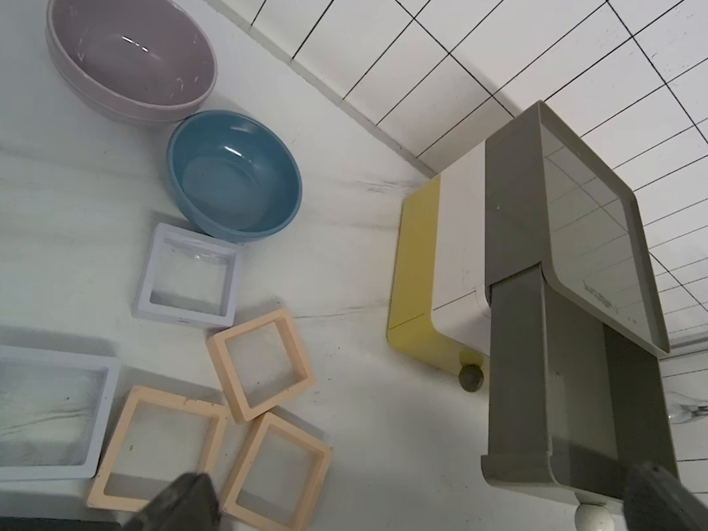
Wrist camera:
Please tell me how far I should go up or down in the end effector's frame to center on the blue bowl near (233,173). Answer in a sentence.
The gripper's vertical error to the blue bowl near (233,173), expressed in its own frame, is 52mm down.
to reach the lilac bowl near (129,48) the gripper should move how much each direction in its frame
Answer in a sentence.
The gripper-frame move from the fingertips to the lilac bowl near (129,48) is 249mm to the left, 53mm up and 361mm forward.
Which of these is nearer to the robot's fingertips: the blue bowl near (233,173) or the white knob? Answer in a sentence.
Comparing the blue bowl near (233,173) with the white knob, the fingertips are nearer to the white knob.
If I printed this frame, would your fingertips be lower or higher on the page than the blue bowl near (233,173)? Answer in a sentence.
In the frame, the fingertips appear lower than the blue bowl near (233,173).
